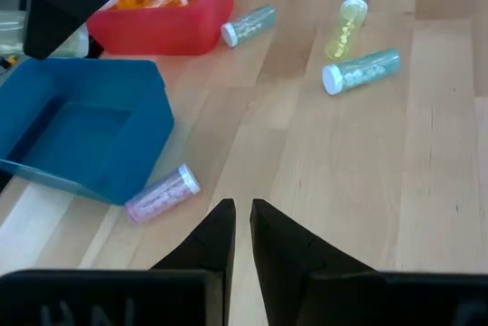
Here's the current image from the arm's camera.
Question: Suppose the gripper picks items starting from the bottom of the frame and working up. Which of the purple vial at (163, 192) or the yellow vial at (345, 28) does it pick second?
Answer: the yellow vial

Question: After rotating the photo 90 degrees counterclockwise, is the yellow vial at (345, 28) higher or lower than the purple vial at (163, 192)?
Answer: higher

Question: In a y-up frame laid over the photo, is the y component of the offset vector from the yellow vial at (345, 28) toward the purple vial at (163, 192) positive or negative?
Answer: negative

Question: If this camera image were flipped horizontally once, which side of the yellow vial at (345, 28) would the purple vial at (163, 192) be on: right or left?
Answer: right

